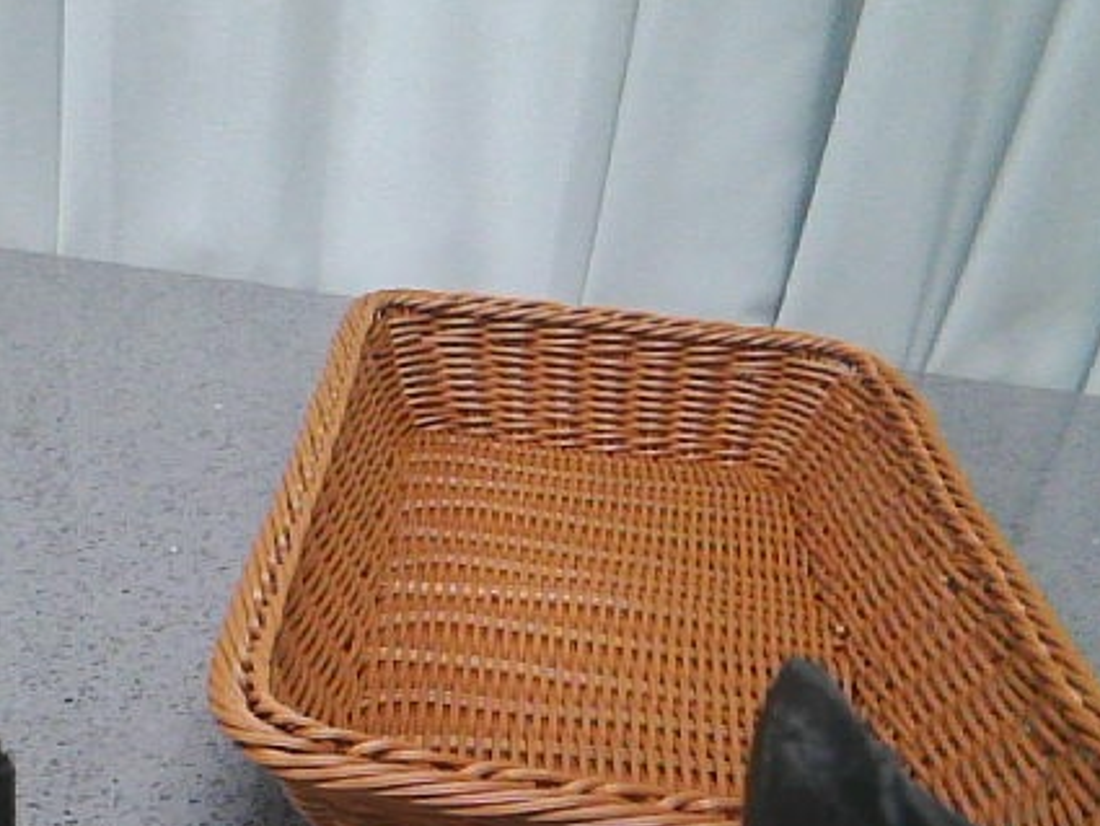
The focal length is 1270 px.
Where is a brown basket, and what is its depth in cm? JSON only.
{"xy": [669, 604], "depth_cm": 48.1}
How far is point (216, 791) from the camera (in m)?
0.379
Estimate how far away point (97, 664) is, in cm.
42.7
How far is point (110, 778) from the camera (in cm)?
37.9
